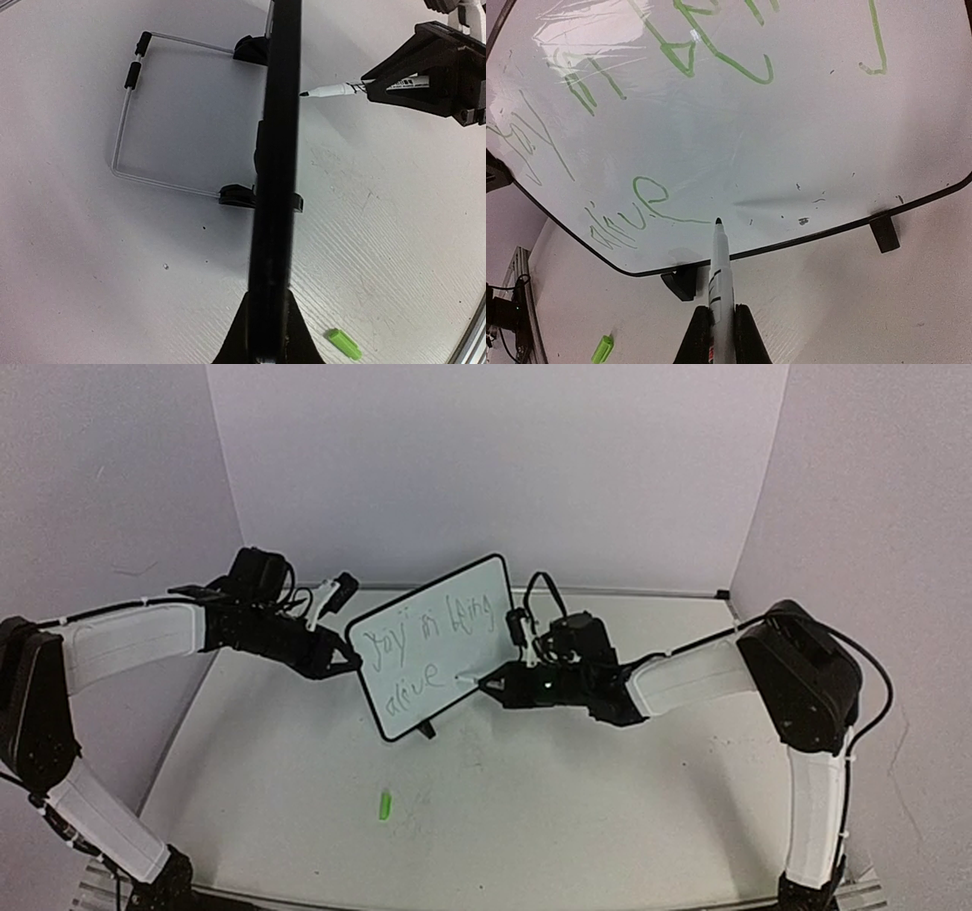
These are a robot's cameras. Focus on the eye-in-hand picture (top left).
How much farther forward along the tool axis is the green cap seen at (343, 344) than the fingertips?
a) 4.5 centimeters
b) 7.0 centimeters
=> b
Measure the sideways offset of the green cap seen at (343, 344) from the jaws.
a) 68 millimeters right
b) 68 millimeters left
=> a
